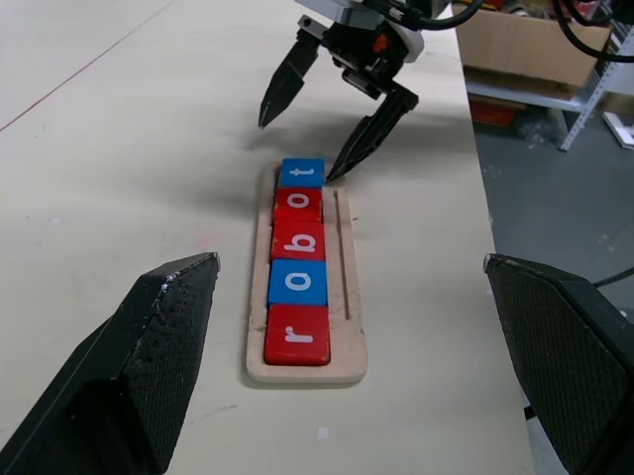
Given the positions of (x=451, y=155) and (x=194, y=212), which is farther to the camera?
(x=451, y=155)

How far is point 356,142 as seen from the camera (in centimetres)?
27.2

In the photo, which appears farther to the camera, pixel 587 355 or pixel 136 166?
pixel 136 166

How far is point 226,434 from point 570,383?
0.479ft

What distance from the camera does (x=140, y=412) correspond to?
0.06 meters

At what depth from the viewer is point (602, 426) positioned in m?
0.06

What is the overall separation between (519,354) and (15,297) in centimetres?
24.3

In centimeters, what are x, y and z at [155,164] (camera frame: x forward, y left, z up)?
(29.4, 12.0, 5.5)

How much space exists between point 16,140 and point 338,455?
0.33m

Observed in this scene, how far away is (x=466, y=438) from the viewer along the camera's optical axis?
181 mm

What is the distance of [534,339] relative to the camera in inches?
3.20

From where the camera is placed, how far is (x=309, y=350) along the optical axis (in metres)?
0.20

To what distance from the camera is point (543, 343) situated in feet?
0.26

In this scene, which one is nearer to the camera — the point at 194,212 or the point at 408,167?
the point at 194,212

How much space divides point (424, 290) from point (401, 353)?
4.6 centimetres

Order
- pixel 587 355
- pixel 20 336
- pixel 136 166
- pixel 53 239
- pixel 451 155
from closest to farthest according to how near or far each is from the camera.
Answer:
pixel 587 355
pixel 20 336
pixel 53 239
pixel 136 166
pixel 451 155

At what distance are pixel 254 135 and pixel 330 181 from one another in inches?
3.38

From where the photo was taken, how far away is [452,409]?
190 mm

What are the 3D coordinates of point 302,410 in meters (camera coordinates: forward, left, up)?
(0.182, 0.006, -0.080)

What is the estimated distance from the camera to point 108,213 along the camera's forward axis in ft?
0.84

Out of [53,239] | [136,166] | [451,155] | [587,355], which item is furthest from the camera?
[451,155]

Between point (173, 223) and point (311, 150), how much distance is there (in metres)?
0.13

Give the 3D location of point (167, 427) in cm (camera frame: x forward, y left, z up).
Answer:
(7.1, 2.7, -3.4)
